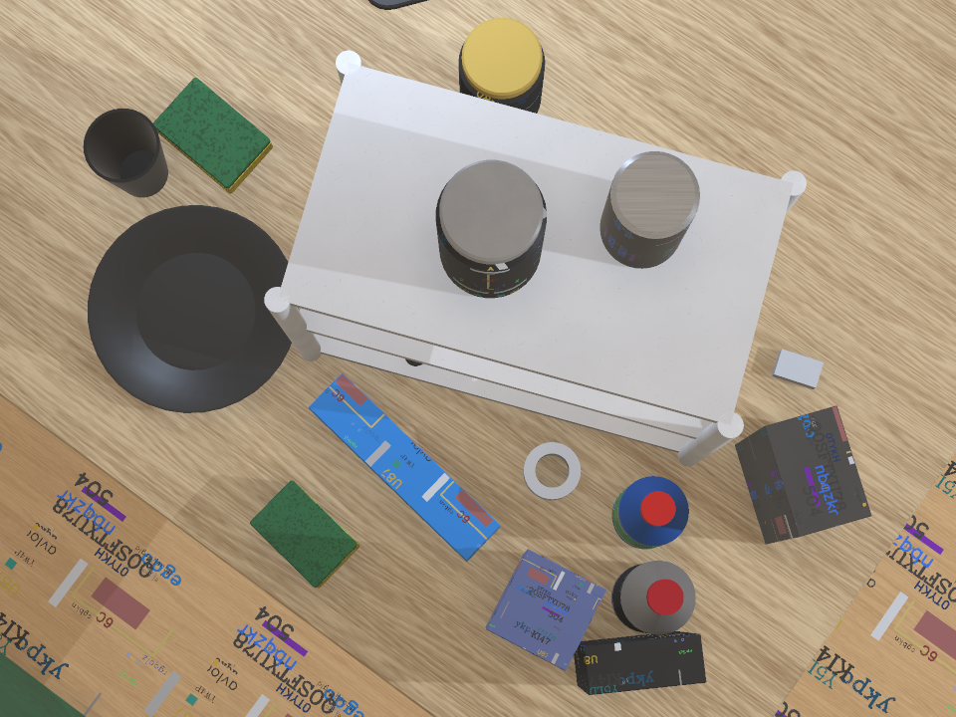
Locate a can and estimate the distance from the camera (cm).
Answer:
(648, 209), 127.8 cm

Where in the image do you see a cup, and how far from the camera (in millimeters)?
[126,151], 1687 millimeters

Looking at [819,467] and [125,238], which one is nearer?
[819,467]

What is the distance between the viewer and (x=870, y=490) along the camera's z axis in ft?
5.421

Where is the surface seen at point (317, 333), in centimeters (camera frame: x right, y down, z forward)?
(-14.1, -2.2, 152.9)

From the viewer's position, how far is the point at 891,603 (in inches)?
87.88

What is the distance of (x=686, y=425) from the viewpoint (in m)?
1.514

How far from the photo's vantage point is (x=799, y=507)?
1.475m

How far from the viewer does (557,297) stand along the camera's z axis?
139.3cm

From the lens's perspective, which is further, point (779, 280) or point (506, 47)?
point (779, 280)

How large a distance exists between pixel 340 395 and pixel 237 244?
0.183 m

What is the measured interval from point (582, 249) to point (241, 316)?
0.416 m

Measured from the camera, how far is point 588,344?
1.388 meters

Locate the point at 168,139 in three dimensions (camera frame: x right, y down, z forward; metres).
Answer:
(-0.297, -0.210, 1.678)

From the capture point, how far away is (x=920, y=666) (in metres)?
2.221

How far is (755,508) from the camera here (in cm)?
164.2

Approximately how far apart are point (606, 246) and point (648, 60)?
1.285ft

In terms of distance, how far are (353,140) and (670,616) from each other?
1.577 ft
